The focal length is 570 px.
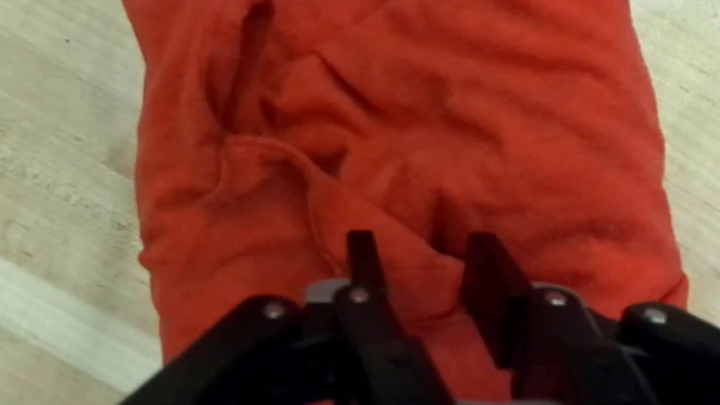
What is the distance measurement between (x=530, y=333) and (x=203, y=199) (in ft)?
0.325

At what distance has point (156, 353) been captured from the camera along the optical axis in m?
0.229

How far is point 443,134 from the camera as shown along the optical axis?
0.627 ft

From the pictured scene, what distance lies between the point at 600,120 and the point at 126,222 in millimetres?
177

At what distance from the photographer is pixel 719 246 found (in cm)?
23.9

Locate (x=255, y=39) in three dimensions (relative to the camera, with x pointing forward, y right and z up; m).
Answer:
(0.167, -0.031, 0.048)

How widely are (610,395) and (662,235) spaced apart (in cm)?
11.5

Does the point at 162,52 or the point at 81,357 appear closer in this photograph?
the point at 162,52

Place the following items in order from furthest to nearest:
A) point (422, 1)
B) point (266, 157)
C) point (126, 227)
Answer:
point (126, 227)
point (422, 1)
point (266, 157)

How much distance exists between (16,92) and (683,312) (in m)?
0.234

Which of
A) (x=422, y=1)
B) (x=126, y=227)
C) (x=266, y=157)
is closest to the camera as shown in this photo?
(x=266, y=157)

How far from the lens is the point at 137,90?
22.1 cm

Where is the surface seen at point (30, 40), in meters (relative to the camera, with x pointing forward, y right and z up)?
(0.217, -0.129, 0.064)

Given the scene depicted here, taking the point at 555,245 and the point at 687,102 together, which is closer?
the point at 555,245

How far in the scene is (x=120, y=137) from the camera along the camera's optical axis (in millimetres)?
222

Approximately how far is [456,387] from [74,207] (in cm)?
16.2

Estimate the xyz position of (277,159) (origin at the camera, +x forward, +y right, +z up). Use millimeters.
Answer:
(169, -25, 13)

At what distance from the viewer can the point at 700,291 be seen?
24.0 cm

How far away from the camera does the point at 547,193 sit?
0.178 meters

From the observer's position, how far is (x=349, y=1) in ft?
0.712

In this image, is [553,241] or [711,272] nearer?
[553,241]

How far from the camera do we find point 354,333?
0.106 meters

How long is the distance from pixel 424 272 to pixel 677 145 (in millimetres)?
129
